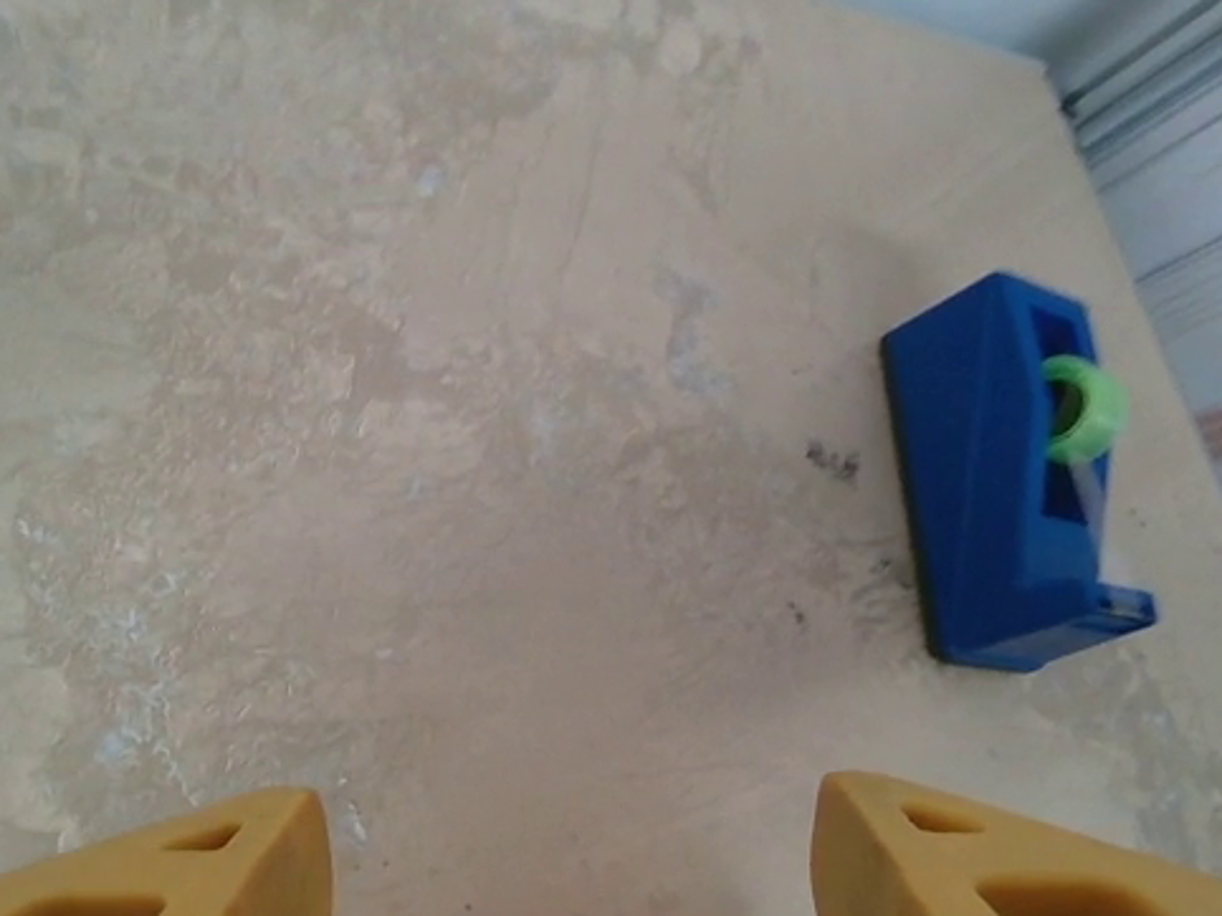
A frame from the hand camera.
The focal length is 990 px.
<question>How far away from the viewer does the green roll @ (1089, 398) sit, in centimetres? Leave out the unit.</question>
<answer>38.3</answer>
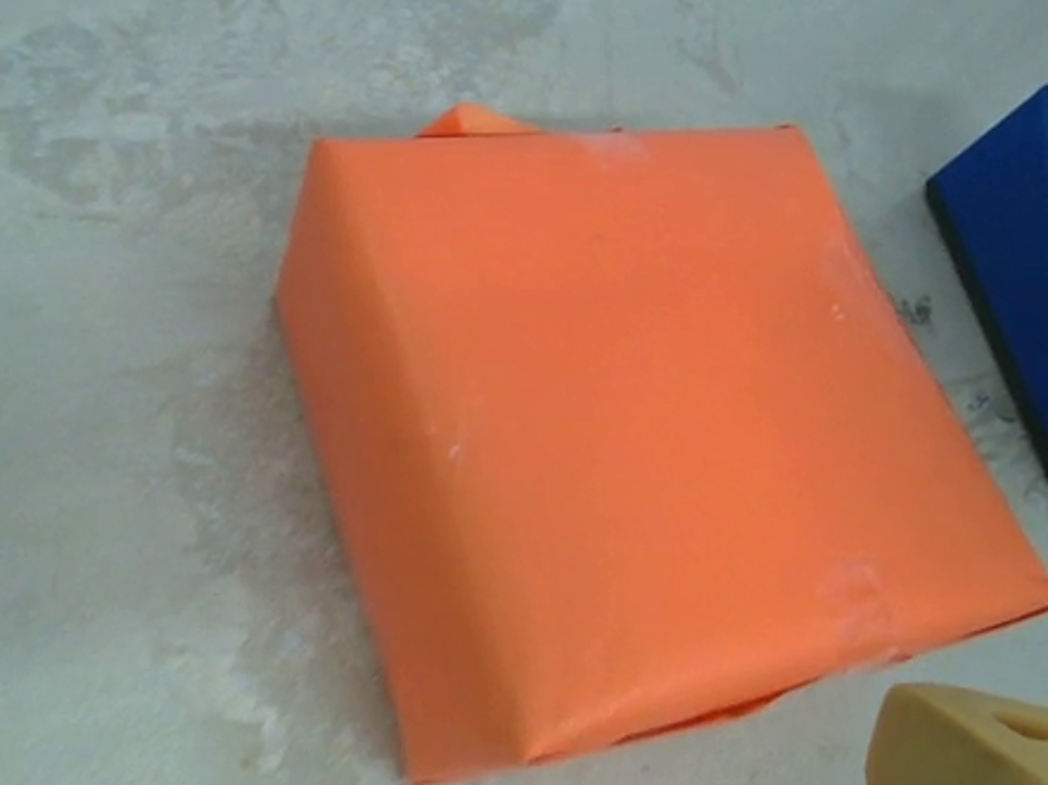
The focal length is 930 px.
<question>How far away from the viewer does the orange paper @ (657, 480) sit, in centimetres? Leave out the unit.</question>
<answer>20.3</answer>
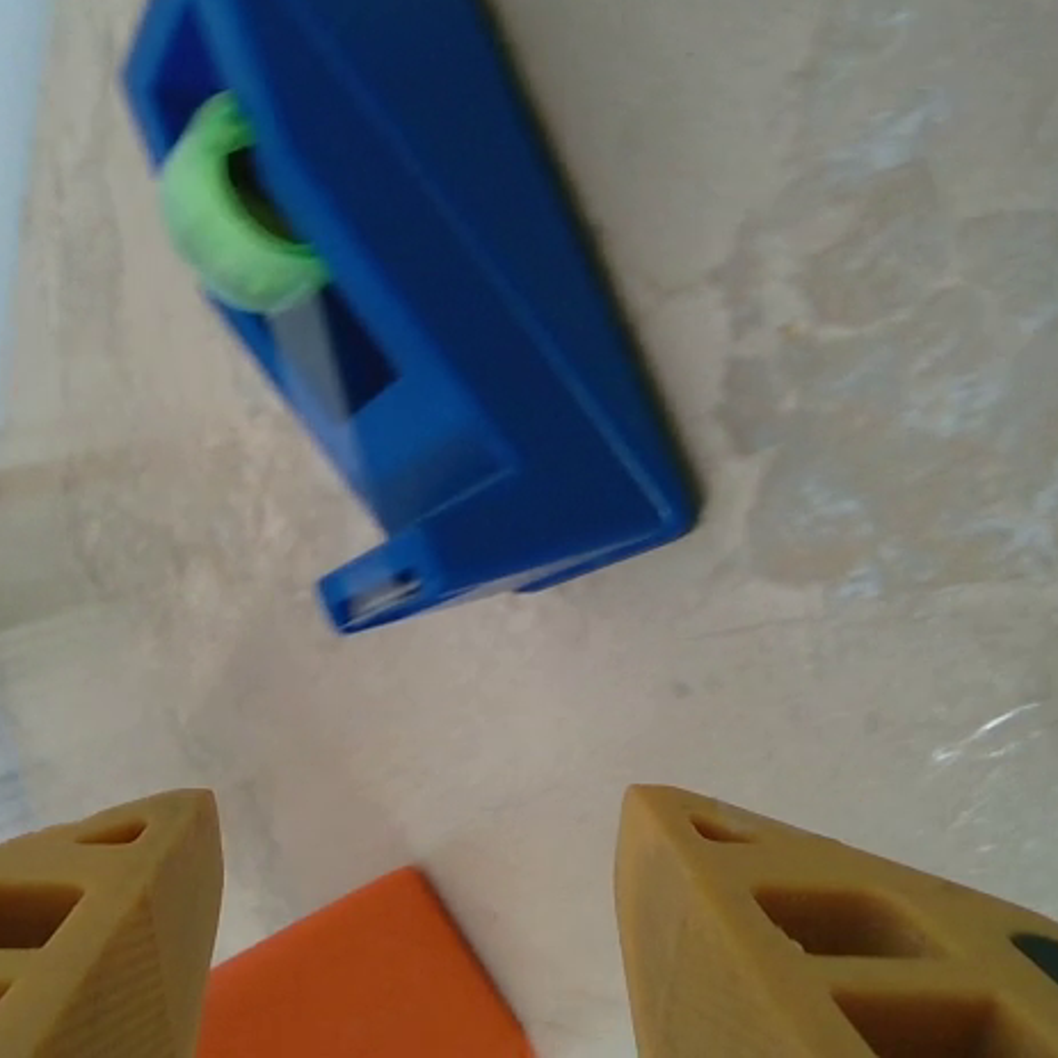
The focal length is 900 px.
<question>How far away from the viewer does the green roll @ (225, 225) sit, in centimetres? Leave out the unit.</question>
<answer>17.2</answer>
